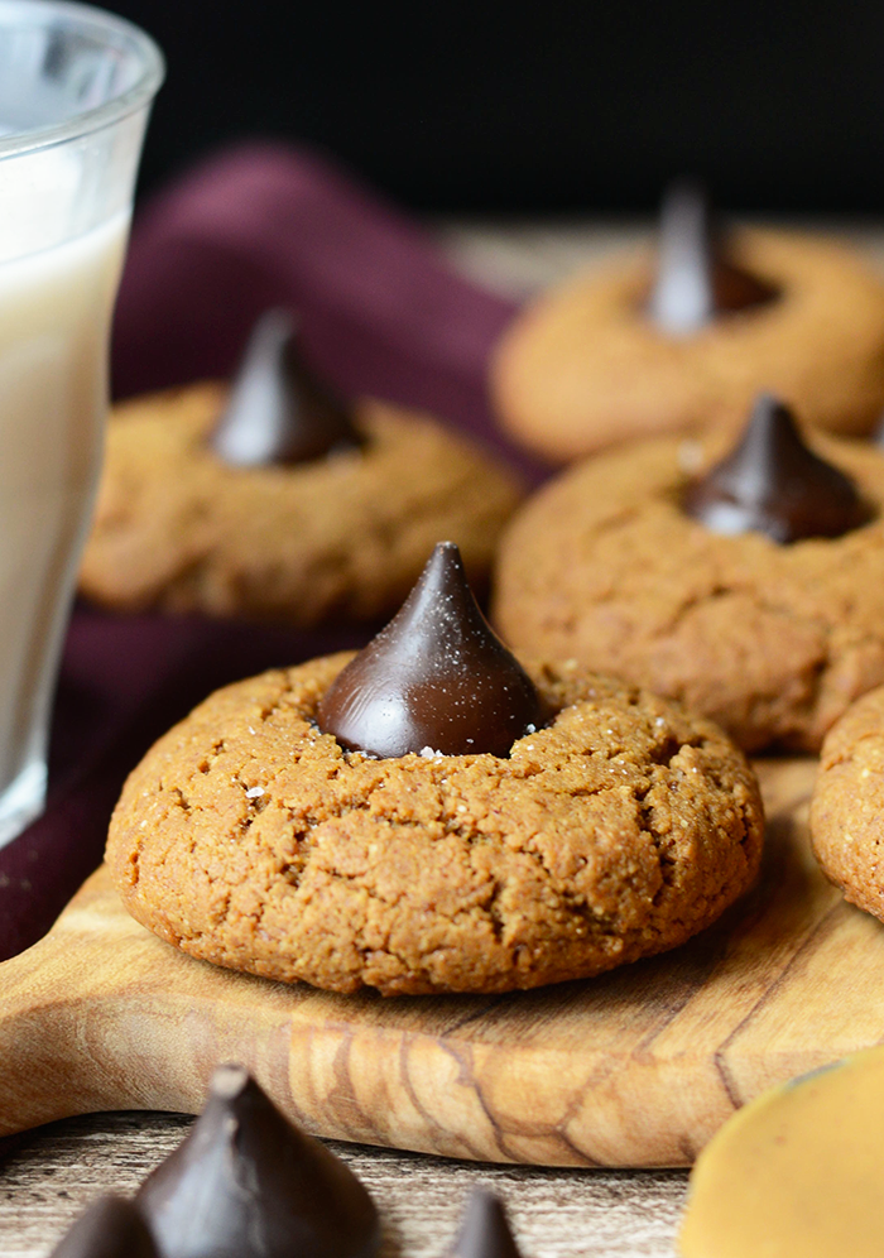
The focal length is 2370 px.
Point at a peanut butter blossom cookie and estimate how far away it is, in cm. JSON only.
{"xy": [436, 816], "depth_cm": 22.4}
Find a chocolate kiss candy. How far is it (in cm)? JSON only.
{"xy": [433, 678], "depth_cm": 23.3}
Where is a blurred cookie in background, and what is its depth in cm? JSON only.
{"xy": [280, 497], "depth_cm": 31.0}
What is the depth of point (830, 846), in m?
0.233
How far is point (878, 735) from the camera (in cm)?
24.1
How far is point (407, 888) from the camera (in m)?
0.218
